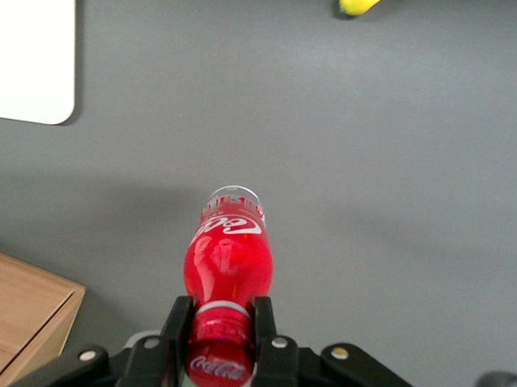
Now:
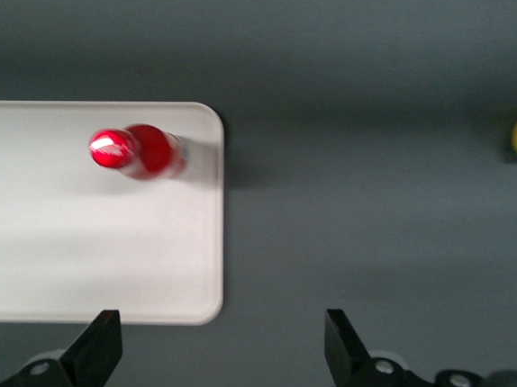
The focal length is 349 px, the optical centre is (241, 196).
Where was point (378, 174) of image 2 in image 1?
[218, 10]
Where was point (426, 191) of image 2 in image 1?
[259, 33]
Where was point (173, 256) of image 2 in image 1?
[32, 61]
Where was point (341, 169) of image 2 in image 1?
[185, 1]
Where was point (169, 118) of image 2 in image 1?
out of view
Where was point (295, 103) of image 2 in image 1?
out of view
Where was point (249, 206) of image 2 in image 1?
[100, 24]
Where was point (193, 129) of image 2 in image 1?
out of view
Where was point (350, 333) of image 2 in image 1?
on the gripper
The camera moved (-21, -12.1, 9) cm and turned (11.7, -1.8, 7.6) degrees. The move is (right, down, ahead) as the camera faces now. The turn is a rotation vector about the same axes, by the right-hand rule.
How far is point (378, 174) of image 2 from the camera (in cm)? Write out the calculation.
Match in image 1: (218, 10)
Lens distortion: small
With the camera's turn undone = (218, 10) rotated by (-11.7, 1.8, -7.6) degrees = (212, 97)
Parallax in x = 212 − 378 = -166 px
Pixels from centre = 212 − 241 = -29 px
Depth = (focal length × move right − pixels from centre × move ahead) ÷ parallax = (349 × (-21) − (-29) × 9) ÷ (-166) = (-7329 − (-261)) ÷ (-166) = -7068 ÷ (-166) = 42.6 cm
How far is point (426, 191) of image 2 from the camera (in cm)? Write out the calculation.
Match in image 1: (259, 33)
Lens distortion: small
With the camera's turn undone = (259, 33) rotated by (-11.7, 1.8, -7.6) degrees = (253, 111)
Parallax in x = 253 − 426 = -173 px
Pixels from centre = 253 − 241 = 12 px
Depth = (focal length × move right − pixels from centre × move ahead) ÷ parallax = (349 × (-21) − 12 × 9) ÷ (-173) = (-7329 − 108) ÷ (-173) = -7437 ÷ (-173) = 43.0 cm
